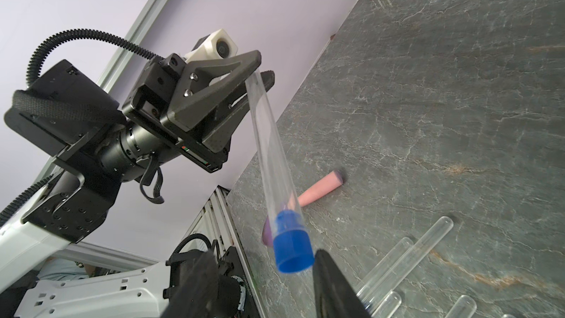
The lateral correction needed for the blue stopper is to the right.
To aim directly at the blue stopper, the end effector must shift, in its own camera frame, up.
